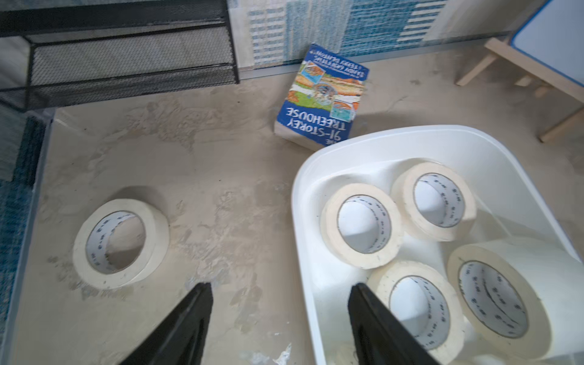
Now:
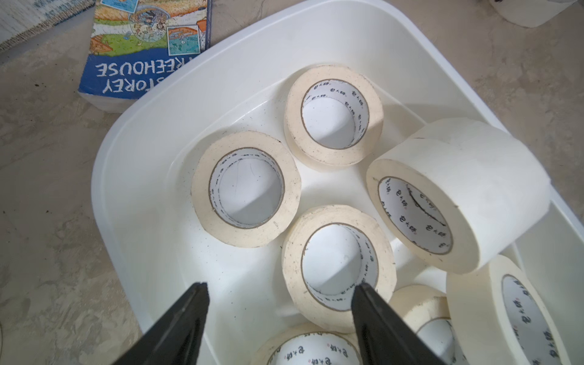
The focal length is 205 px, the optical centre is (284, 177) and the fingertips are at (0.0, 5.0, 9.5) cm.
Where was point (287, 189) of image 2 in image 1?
[392, 237]
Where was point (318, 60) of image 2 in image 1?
[432, 157]
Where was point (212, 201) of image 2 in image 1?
[338, 222]
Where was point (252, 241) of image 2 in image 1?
[358, 262]
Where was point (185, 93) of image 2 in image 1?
[351, 150]
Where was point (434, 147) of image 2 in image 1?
[524, 254]
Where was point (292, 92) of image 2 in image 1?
[410, 172]
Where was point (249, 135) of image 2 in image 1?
[374, 189]
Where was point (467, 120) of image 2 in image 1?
[553, 246]
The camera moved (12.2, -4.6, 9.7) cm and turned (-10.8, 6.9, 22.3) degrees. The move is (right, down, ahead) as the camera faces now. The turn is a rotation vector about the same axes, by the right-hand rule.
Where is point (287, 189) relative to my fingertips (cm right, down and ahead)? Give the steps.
In image 1: (392, 237)
Lens distortion: small
Corrected for the turn = (392, 237) rotated by (10.8, -6.9, -22.3) degrees = (367, 158)
Shift in x = 367 - 287 = 80 px
Pixels from centre = 367 - 284 = 83 px
Depth = (focal length · move right - pixels from centre · move ahead) / shift = (205 · 12.2 - 83 · 9.7) / 80 = (2501 - 805.1) / 80 = 1695.9 / 80 = 21.2 cm
Right of the camera = (x - centre x) · depth / focal length = (287 - 284) · 21.2 / 205 = 0.3 cm
Down from the camera = (y - centre y) · depth / focal length = (189 - 177) · 21.2 / 205 = 1.2 cm
From the fingertips = (right, down, depth) - fingertips = (0.3, 1.2, 21.2) - (0.0, 5.0, 9.5) = (0.3, -3.8, 11.7) cm
Is that point where the fingertips would close? no
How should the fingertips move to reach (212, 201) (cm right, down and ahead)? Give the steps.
In image 1: (338, 222)
Lens distortion: small
Corrected for the turn = (338, 222) rotated by (10.8, -6.9, -22.3) degrees = (317, 165)
Shift in x = 317 - 212 = 105 px
Pixels from centre = 317 - 284 = 33 px
Depth = (focal length · move right - pixels from centre · move ahead) / shift = (205 · 12.2 - 33 · 9.7) / 105 = (2501 - 320.1) / 105 = 2180.9 / 105 = 20.8 cm
Right of the camera = (x - centre x) · depth / focal length = (212 - 284) · 20.8 / 205 = -7.3 cm
Down from the camera = (y - centre y) · depth / focal length = (201 - 177) · 20.8 / 205 = 2.4 cm
From the fingertips = (right, down, depth) - fingertips = (-7.3, 2.4, 20.8) - (0.0, 5.0, 9.5) = (-7.3, -2.6, 11.3) cm
Is that point where the fingertips would close? no
